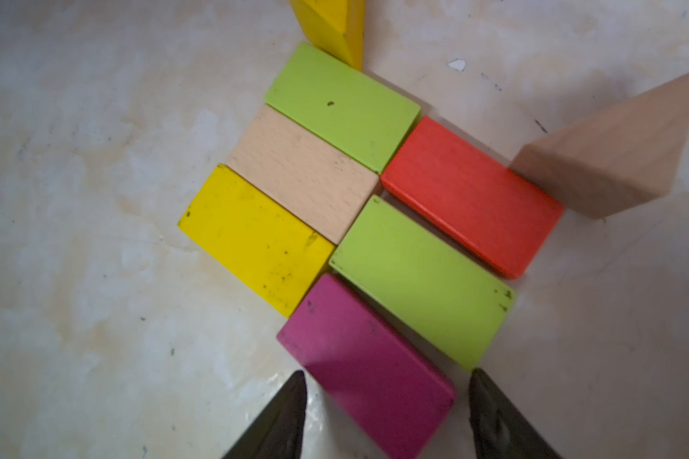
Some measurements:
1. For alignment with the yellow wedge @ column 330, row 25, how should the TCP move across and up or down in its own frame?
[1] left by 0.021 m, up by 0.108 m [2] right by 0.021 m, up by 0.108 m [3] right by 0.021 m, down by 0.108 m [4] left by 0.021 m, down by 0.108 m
1
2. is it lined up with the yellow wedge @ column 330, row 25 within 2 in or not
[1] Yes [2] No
2
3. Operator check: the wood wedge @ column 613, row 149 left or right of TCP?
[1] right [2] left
1
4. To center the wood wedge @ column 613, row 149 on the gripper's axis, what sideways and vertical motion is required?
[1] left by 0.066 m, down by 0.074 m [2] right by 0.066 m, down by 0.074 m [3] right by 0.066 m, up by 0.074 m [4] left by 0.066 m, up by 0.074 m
3
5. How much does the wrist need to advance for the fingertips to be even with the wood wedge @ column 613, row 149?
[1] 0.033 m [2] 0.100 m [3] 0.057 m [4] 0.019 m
4
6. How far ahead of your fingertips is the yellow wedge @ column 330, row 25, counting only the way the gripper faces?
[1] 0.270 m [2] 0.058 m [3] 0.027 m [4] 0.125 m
2
